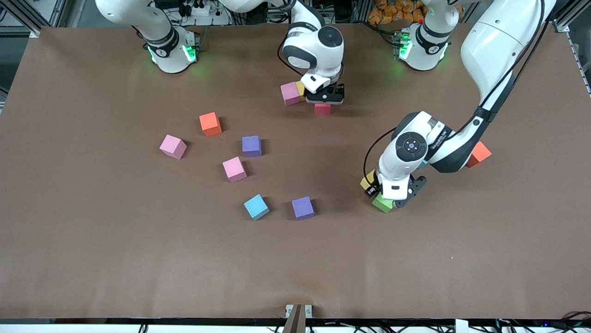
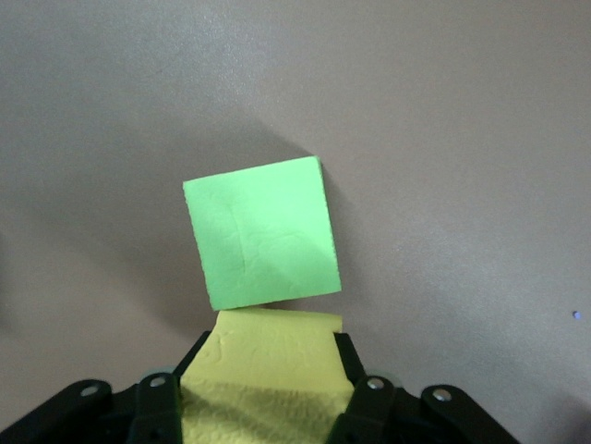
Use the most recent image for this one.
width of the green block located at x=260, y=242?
about 0.059 m
